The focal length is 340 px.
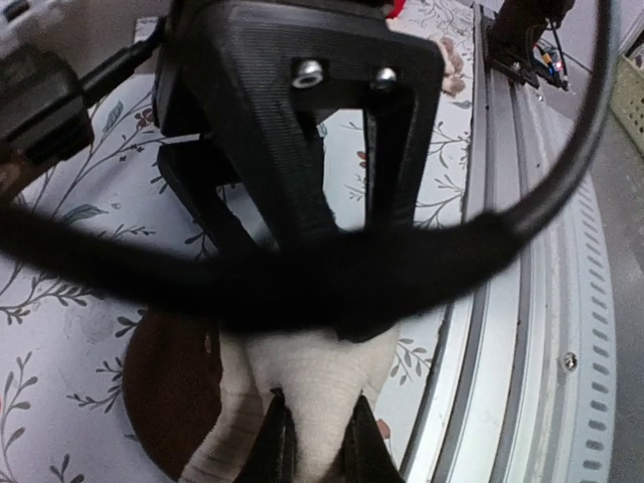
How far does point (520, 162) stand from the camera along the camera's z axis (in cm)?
22.0

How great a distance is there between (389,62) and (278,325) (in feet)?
0.244

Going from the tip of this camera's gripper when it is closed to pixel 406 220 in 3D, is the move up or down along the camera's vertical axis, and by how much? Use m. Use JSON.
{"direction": "up", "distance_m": 0.056}

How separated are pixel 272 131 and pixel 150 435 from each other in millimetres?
100

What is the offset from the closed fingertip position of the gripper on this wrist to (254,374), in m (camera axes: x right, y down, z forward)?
(-0.020, -0.011, 0.002)

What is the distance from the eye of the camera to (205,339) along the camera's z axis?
4.33 inches

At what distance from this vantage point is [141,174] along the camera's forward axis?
15.1 cm

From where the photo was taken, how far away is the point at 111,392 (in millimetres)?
100

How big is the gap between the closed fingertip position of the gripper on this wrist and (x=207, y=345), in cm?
4.4

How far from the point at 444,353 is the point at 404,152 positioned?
9.4 centimetres

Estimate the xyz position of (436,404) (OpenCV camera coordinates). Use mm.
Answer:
(47, 67, 122)

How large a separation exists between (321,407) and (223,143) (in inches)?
2.54

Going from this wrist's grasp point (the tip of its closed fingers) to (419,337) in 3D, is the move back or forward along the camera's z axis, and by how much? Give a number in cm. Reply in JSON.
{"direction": "forward", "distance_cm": 4.2}

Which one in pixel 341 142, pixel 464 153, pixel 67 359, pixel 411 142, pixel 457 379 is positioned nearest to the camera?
pixel 411 142

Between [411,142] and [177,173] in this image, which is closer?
[411,142]

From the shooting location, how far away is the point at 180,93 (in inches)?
3.16

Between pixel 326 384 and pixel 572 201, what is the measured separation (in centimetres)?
23.8

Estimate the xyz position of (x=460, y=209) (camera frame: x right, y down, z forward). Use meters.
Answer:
(0.079, -0.015, 0.180)

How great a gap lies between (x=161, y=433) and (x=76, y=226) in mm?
99

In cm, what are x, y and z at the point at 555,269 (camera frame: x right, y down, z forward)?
(14.2, 1.9, 17.1)

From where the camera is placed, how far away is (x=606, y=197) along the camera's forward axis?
9.02 inches

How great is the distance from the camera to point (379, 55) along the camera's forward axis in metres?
0.069

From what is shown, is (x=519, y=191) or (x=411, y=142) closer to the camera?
(x=411, y=142)

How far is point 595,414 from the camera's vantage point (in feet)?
0.410

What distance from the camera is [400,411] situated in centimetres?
11.8

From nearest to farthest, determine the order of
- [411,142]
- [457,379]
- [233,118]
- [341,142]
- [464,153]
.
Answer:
1. [233,118]
2. [411,142]
3. [457,379]
4. [341,142]
5. [464,153]

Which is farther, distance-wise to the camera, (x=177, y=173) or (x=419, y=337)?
(x=419, y=337)
